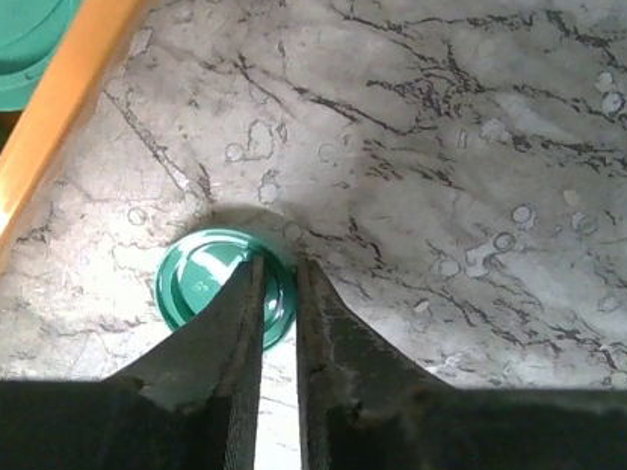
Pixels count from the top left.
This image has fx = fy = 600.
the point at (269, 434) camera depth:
175mm.
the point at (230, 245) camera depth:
147mm.
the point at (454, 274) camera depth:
154mm.
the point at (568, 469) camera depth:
32mm.
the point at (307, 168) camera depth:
144mm.
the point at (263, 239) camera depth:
149mm.
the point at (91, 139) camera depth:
142mm.
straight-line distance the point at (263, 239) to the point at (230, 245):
8mm.
